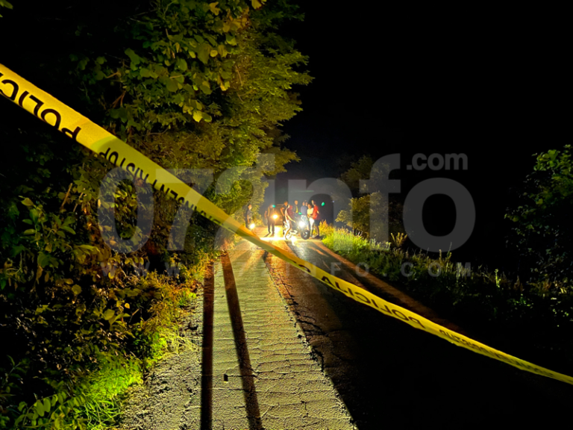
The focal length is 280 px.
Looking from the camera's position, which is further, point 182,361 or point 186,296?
point 186,296

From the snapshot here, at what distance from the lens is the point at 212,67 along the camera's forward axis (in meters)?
2.78

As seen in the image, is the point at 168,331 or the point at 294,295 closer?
the point at 168,331

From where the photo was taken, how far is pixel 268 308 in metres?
5.71

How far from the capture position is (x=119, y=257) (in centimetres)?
301

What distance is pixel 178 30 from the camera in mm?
2275

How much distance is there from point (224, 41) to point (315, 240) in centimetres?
1377

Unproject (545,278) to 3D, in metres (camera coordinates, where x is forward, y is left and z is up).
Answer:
(5.08, -4.68, -1.15)

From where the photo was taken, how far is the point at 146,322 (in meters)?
4.04

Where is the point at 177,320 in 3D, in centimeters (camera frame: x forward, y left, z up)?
(504, 194, -189)

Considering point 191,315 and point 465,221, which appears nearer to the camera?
point 191,315

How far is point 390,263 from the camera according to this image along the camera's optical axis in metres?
8.84

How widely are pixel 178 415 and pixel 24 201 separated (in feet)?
8.07

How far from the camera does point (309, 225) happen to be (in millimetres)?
16328

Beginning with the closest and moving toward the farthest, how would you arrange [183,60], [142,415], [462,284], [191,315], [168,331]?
[183,60] → [142,415] → [168,331] → [191,315] → [462,284]

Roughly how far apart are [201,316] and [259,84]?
6.04 m

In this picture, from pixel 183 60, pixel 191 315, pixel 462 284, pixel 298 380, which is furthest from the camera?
pixel 462 284

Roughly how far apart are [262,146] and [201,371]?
11571 millimetres

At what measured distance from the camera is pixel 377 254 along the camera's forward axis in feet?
33.9

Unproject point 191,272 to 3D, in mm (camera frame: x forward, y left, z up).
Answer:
(7324, 2476, -1505)

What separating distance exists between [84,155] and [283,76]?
7511 mm

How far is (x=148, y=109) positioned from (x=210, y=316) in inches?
148

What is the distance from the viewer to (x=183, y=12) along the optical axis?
7.16 feet
